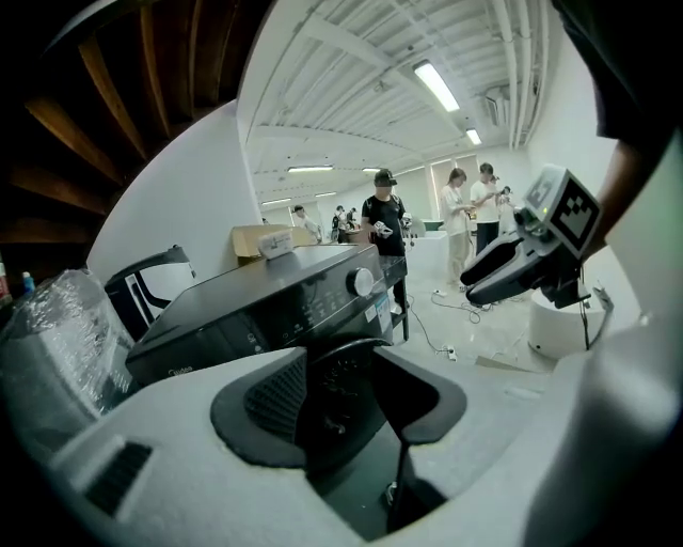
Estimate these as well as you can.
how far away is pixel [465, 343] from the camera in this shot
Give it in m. Roughly 1.147 meters from the viewpoint.
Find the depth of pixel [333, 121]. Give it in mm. Approximately 2168 millimeters.
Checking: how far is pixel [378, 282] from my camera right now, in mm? 425 millimeters, roughly.
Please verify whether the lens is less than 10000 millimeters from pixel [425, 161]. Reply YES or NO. YES.
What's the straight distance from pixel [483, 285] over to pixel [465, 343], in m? About 1.488 meters.
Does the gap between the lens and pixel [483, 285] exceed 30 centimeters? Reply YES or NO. NO.
